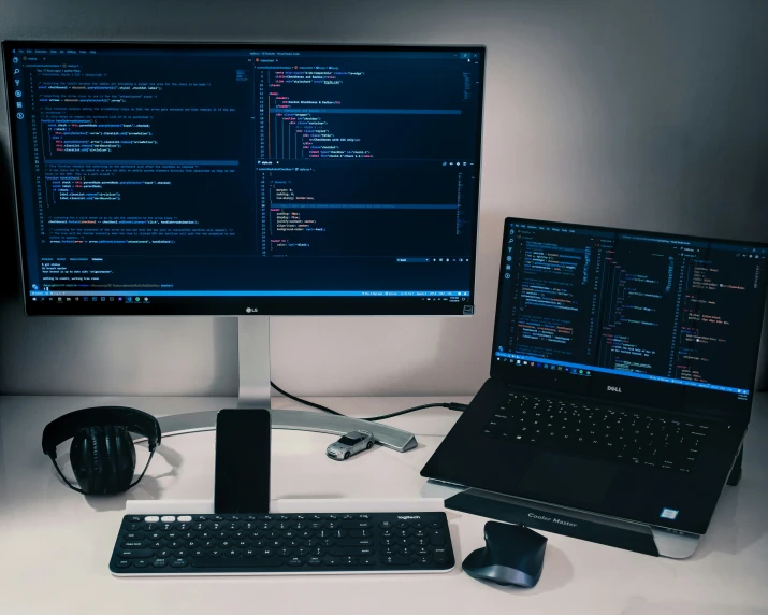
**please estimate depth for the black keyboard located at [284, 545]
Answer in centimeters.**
roughly 141.9 cm

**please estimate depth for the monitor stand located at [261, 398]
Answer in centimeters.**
roughly 171.8 cm

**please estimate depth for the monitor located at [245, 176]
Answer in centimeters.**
roughly 161.8 cm

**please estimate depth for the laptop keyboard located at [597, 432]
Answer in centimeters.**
roughly 161.0 cm

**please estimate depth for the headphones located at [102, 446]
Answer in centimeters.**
roughly 150.6 cm

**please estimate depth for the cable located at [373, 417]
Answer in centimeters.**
roughly 176.7 cm

